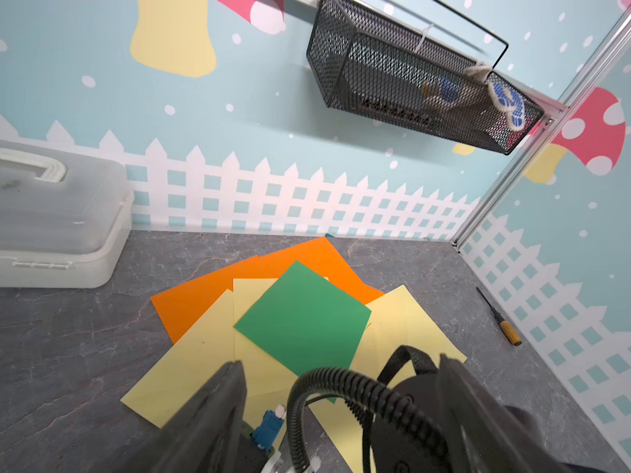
Please report the left/right offset of the green sheet seen at x=303, y=315 from the gripper. In centimeters, please. Answer in a sentence.
To line the gripper up with the green sheet seen at x=303, y=315, it needs to move 6.2cm left.
Going 70cm along the direction the fingers point: short of the green sheet seen at x=303, y=315 still?
no
